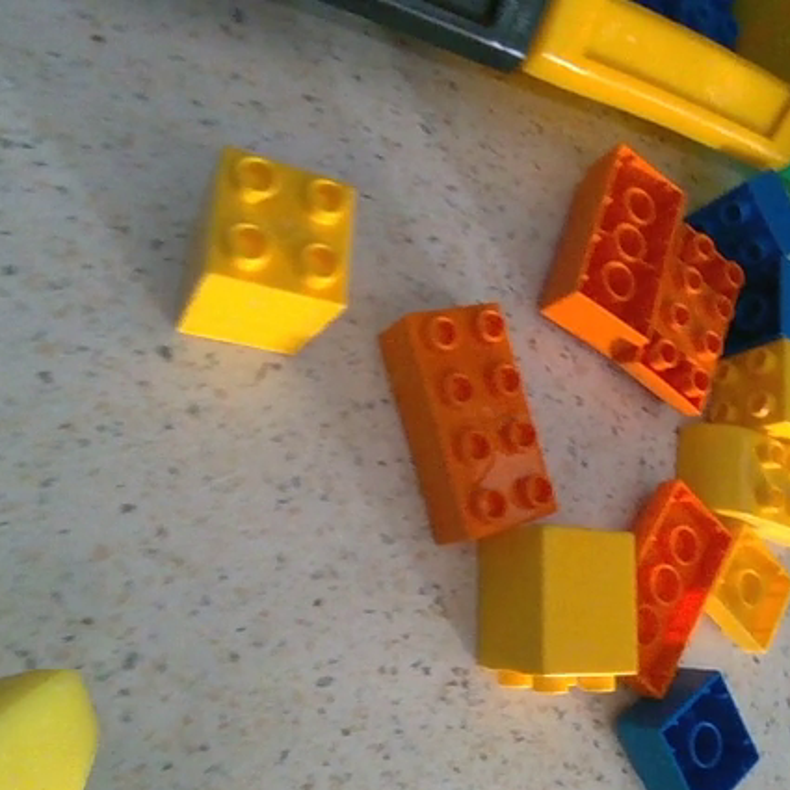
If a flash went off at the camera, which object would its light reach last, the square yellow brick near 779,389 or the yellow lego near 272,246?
the square yellow brick
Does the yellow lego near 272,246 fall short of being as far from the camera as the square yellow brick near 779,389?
yes
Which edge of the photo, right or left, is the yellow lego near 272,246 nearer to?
left
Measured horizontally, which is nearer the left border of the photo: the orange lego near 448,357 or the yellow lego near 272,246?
the yellow lego
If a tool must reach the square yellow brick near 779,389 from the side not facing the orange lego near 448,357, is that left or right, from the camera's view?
right
